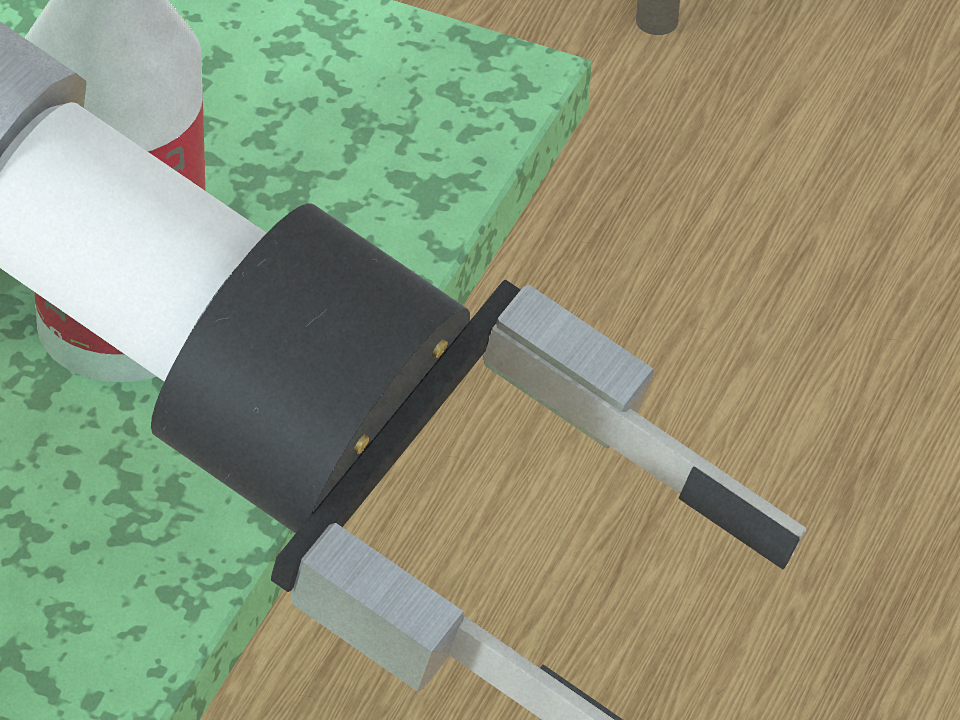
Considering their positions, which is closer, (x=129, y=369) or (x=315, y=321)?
(x=315, y=321)

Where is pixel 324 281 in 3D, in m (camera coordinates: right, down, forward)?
(-0.038, -0.019, 1.006)

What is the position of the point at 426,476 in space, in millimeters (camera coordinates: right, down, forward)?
(-31, 68, 2446)

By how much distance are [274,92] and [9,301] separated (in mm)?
160

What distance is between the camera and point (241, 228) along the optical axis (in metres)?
1.03

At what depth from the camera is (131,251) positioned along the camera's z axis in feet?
3.34

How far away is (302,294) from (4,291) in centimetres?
63.8

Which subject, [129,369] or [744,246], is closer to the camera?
[129,369]

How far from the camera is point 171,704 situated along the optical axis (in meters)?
1.48

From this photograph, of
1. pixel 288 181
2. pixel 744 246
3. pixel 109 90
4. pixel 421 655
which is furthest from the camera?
pixel 744 246

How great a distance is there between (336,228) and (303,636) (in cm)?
134.7

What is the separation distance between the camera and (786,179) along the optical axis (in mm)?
2636

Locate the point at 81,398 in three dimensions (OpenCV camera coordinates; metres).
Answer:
(-0.152, 0.015, 1.585)

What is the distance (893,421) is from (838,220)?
176 millimetres

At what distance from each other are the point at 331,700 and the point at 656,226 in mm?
436

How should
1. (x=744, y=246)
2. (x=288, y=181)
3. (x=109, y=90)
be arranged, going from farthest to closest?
(x=744, y=246) > (x=288, y=181) > (x=109, y=90)

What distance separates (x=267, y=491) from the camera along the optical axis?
1012 millimetres

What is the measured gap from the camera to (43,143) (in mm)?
1026

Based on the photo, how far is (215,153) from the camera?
1684 mm

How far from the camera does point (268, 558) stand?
60.27 inches

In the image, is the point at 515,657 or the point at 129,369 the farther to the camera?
the point at 129,369

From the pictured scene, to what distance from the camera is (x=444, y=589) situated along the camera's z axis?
2.38 meters

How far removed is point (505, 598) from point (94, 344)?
2.722ft
